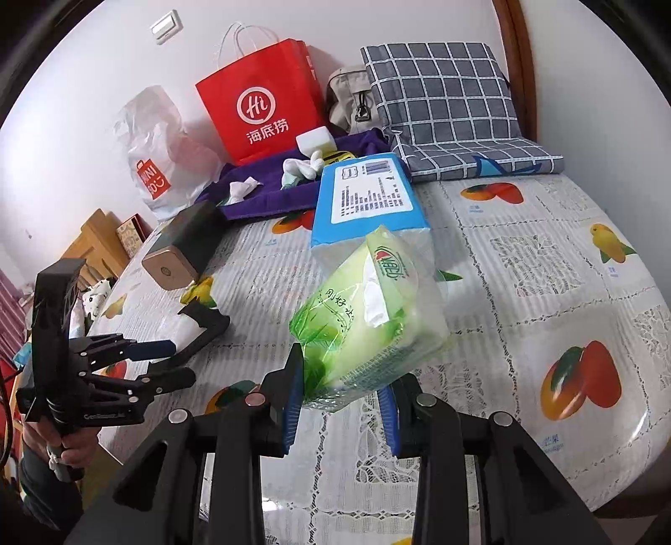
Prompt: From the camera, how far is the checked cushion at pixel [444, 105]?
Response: ~13.5 in

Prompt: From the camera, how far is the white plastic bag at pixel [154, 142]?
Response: ~15.1 in

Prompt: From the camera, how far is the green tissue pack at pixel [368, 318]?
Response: ~3.1 in

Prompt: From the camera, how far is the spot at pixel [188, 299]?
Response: ~11.3 in

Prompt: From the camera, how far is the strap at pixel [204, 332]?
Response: ~8.6 in

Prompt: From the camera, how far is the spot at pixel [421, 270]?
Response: ~3.3 in

